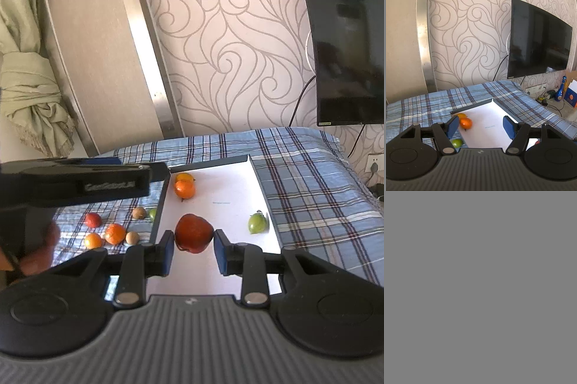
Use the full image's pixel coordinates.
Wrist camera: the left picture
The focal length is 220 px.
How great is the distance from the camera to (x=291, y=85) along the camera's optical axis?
59.1 centimetres

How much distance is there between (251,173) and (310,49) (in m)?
0.480

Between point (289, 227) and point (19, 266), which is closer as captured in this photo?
point (19, 266)

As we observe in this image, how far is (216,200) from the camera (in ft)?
1.314

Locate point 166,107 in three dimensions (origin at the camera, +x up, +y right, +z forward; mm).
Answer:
(263, -78, 645)

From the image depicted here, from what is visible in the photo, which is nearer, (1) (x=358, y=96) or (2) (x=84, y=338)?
(2) (x=84, y=338)

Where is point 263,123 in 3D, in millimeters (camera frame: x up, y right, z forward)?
(232, 244, 690)

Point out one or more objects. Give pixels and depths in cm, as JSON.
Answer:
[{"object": "white tray", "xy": [226, 183], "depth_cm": 43.0}, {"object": "orange", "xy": [115, 233], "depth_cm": 36.1}, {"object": "blue plaid cloth", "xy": [307, 183], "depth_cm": 38.0}, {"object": "red apple", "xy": [193, 237], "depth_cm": 13.6}, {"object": "green fruit", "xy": [256, 224], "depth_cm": 30.5}]

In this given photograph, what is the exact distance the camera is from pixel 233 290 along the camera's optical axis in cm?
25.2

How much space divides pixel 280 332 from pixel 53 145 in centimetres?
82.8

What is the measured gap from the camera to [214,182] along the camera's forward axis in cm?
44.1

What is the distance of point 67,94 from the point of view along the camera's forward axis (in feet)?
2.106

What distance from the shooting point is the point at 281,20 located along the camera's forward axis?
1.515 feet

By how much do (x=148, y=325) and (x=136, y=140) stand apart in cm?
75.2

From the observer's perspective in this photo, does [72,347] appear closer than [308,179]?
Yes

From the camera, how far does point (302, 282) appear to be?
0.198 ft

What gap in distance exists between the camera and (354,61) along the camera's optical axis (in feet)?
1.375

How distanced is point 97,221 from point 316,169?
462 millimetres
